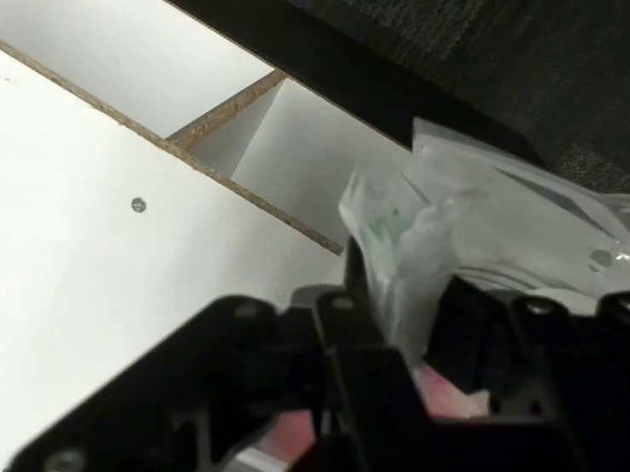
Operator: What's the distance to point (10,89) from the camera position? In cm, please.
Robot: I'd estimate 29.8 cm.
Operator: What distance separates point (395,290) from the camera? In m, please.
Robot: Point (395,290) sits about 0.148 m away.
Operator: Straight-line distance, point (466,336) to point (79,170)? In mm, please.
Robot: They're about 240 mm apart.
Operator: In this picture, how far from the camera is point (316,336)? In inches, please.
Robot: Estimated at 4.8 in.
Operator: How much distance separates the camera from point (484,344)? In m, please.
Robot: Its depth is about 0.112 m.
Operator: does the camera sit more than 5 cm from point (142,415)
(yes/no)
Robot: Yes.
